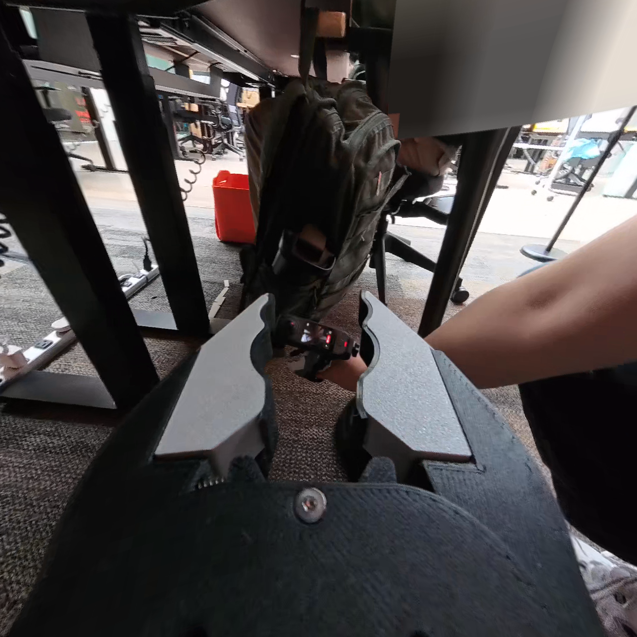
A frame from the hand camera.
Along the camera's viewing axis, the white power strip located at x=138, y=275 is 97.5 centimetres out.
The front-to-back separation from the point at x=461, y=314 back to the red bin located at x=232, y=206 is 98.7 centimetres.
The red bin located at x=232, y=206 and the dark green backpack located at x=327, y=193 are 100.4 centimetres apart.
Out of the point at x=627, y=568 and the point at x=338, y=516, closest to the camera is the point at x=338, y=516.
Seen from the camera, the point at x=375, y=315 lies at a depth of 11.1 centimetres.
